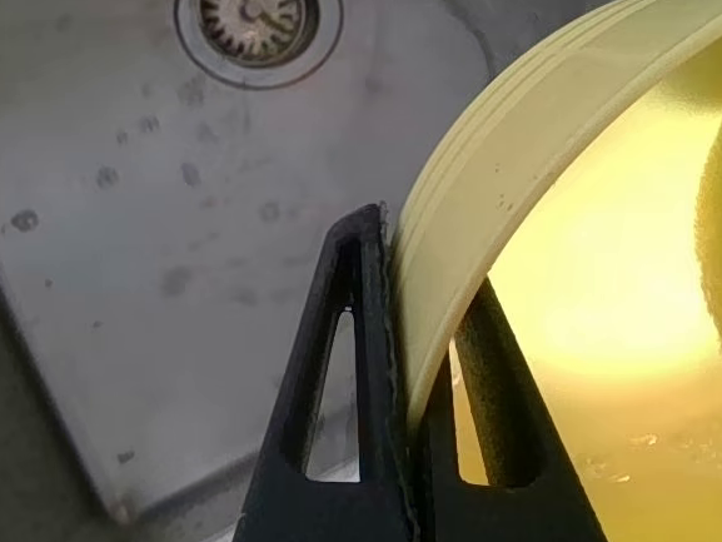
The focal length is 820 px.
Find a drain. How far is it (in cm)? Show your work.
Location: (258, 10)
Edges: (174, 12), (340, 12)
Size in the image = 340 − 174 = 166 px
True size ≈ 11.6 cm
Depth = focal length × true size / size in the image = 820 × 11.6 / 166 = 57.3 cm
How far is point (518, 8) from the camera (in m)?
0.572
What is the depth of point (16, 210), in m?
0.531
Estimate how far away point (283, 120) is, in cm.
55.1
